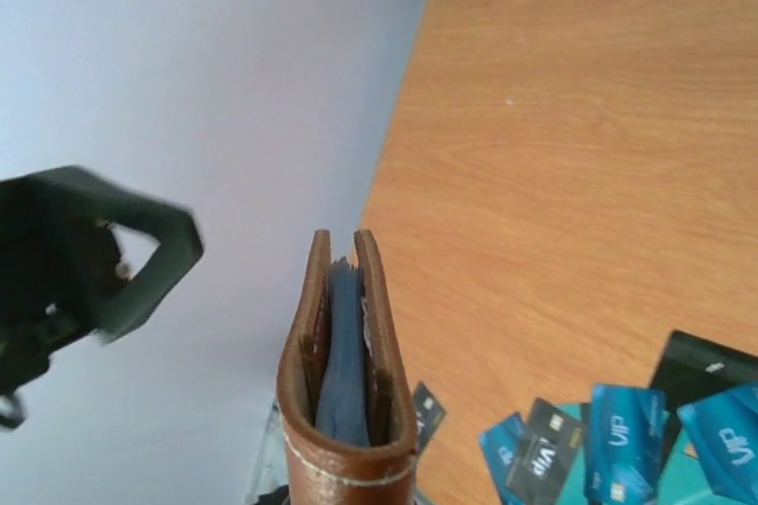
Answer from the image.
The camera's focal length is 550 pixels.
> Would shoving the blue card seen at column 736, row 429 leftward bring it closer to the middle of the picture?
yes
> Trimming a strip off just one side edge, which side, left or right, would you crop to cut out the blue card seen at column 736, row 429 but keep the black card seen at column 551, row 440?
right
